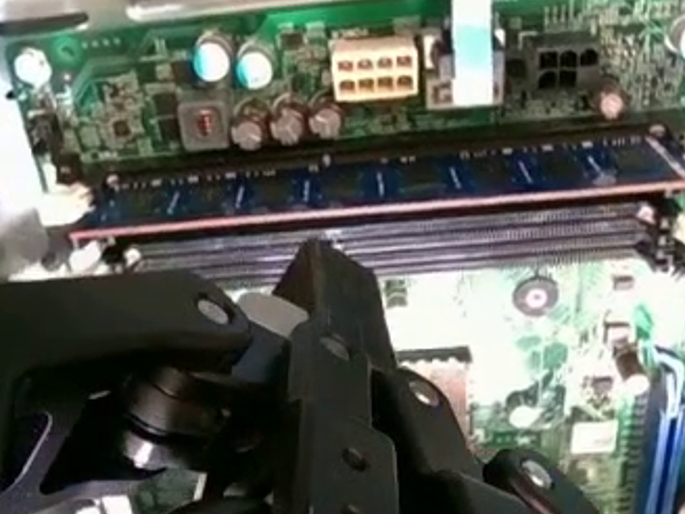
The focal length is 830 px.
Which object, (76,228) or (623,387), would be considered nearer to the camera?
(76,228)

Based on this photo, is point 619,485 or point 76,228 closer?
point 76,228

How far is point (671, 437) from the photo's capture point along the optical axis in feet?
0.78

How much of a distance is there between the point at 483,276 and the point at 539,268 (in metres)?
0.01

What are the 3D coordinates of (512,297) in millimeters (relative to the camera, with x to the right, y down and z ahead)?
(45, 11, 224)

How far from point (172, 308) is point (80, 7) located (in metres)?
0.12

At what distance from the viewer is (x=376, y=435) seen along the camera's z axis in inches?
3.81

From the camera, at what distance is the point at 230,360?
0.363 feet

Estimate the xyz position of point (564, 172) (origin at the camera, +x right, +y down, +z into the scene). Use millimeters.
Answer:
(47, -18, 180)

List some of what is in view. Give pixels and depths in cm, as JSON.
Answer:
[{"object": "small capacitors", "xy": [260, 126], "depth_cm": 18.6}, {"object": "white latch", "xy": [65, 203], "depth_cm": 19.0}]

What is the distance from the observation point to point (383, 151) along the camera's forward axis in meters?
0.19

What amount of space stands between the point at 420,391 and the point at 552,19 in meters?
0.10

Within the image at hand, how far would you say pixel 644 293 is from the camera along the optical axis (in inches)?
8.84

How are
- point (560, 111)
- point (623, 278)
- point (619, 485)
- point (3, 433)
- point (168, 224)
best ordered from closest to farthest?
1. point (3, 433)
2. point (168, 224)
3. point (560, 111)
4. point (623, 278)
5. point (619, 485)

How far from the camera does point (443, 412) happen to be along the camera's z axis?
0.401 feet

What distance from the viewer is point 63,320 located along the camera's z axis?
9.2 cm

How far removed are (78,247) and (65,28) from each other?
2.02 inches

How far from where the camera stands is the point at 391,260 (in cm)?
21.1
